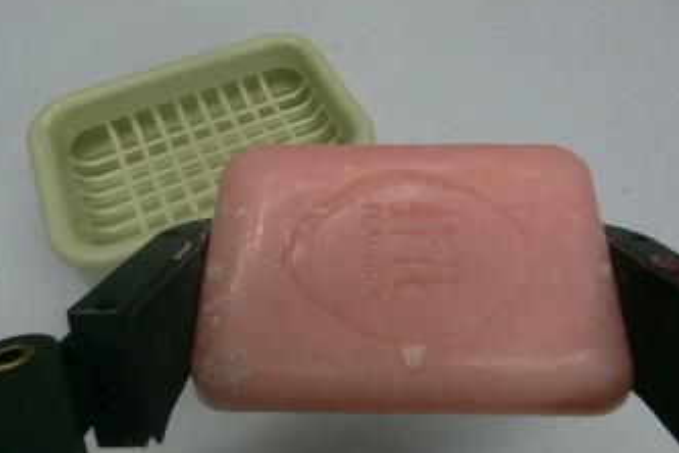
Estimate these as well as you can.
* **the pink rectangular soap bar breadth (inches):** 2
* **length of the pink rectangular soap bar (inches):** 3
